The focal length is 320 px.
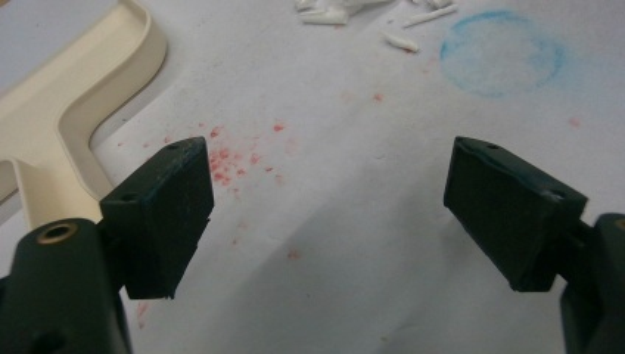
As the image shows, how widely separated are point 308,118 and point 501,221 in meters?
0.089

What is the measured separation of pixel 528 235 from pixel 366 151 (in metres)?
0.068

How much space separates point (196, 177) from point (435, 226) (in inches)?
3.09

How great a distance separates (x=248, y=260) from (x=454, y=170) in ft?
0.255

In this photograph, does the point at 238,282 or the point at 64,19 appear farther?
the point at 64,19

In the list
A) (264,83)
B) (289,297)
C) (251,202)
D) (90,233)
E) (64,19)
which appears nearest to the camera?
(90,233)

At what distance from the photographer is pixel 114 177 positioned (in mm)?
156

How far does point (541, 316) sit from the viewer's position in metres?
0.089

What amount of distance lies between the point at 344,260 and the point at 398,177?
36 millimetres

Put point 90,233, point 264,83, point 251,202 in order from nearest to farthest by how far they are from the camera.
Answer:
point 90,233
point 251,202
point 264,83

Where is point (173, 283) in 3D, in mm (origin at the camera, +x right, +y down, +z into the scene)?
(-33, 26, 76)

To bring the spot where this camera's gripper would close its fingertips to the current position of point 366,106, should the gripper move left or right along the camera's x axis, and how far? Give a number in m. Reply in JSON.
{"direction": "right", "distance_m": 0.018}

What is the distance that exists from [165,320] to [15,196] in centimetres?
12.2

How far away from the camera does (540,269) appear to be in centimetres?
7.0

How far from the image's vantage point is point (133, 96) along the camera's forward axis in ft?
0.596

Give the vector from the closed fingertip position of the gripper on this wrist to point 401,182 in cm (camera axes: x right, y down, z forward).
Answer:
(2.8, 0.6, 1.0)

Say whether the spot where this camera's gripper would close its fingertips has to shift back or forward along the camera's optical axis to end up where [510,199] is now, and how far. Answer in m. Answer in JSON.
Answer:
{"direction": "back", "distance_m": 0.034}

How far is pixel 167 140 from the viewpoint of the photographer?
0.159 metres

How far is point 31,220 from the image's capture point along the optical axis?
4.93 inches

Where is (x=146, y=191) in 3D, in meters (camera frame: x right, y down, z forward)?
(-0.037, 0.003, 0.070)

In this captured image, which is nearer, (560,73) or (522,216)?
(522,216)

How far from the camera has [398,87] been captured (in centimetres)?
13.8

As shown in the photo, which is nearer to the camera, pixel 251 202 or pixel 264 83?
pixel 251 202

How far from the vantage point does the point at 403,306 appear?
0.099 meters

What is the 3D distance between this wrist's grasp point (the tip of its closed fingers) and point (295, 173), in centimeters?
2.6

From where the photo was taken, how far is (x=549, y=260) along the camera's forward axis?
6.9 cm

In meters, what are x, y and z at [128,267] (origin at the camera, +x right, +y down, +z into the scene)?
(-0.041, 0.020, 0.072)
